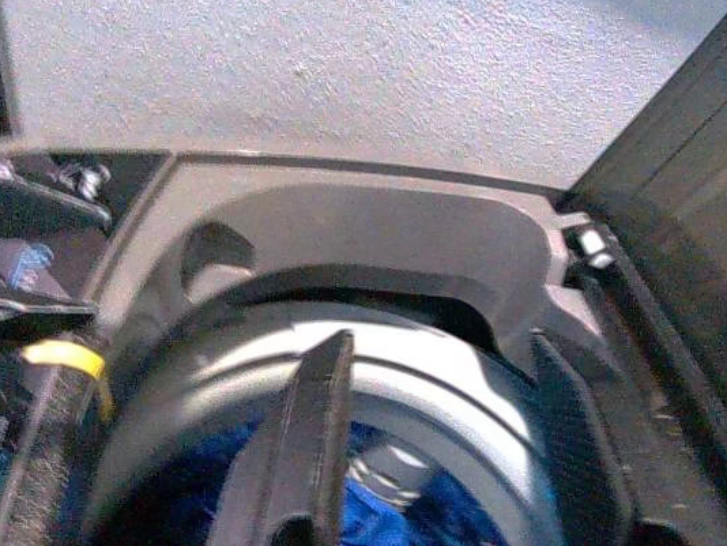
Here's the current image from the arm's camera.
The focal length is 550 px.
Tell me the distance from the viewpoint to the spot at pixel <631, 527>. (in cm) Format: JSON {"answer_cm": 6.5}
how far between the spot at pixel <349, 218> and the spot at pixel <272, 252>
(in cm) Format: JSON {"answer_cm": 5.2}
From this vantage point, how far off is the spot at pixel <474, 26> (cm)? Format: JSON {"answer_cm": 46.6}
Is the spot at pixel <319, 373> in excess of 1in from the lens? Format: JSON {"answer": true}
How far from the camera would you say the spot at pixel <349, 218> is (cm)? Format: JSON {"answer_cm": 35.1}
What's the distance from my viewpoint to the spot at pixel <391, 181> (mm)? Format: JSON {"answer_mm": 352}
